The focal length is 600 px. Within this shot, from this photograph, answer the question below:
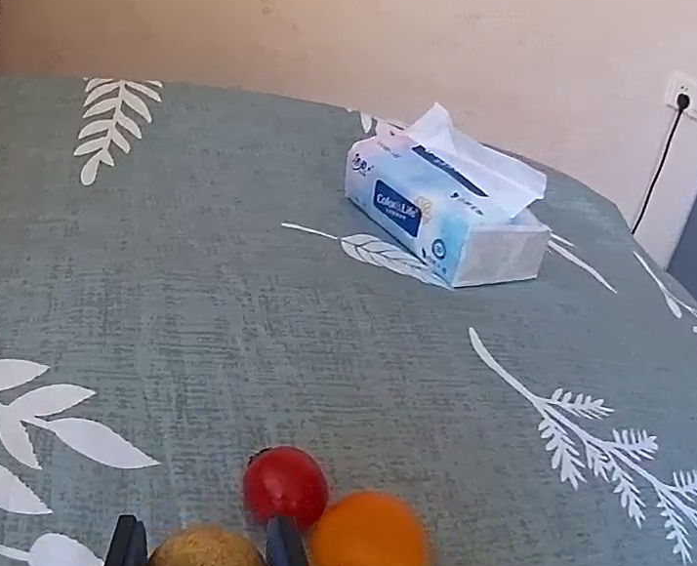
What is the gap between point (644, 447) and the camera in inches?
11.74

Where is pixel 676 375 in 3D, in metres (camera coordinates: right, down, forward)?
(0.234, 0.052, 0.375)

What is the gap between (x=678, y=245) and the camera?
1.527m

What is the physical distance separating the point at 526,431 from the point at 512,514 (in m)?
0.055

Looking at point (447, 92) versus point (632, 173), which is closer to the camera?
point (447, 92)

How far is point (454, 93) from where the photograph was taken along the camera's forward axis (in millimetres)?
1187

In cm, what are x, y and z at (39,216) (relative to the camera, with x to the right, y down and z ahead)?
(-17.1, -4.3, 30.7)

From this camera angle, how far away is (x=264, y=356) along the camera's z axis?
0.862ft

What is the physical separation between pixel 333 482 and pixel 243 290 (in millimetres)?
119

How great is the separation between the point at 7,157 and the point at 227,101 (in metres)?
0.192

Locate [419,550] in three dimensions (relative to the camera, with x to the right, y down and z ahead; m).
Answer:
(0.024, 0.079, 0.169)

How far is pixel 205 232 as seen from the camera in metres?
0.336

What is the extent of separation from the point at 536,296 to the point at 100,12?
91.0cm

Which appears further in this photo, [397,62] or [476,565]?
[397,62]

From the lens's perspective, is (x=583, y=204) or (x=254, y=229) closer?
(x=254, y=229)

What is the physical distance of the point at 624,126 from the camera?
131.9 centimetres

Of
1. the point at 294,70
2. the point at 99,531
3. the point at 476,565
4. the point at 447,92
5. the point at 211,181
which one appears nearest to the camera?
the point at 99,531

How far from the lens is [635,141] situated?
53.12 inches

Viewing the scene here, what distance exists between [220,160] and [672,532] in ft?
1.200

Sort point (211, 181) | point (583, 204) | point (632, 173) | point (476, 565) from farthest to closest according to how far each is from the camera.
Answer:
1. point (632, 173)
2. point (583, 204)
3. point (211, 181)
4. point (476, 565)

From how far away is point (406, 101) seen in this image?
1.173m

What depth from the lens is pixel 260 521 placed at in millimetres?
184

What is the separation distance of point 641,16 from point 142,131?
1258 millimetres
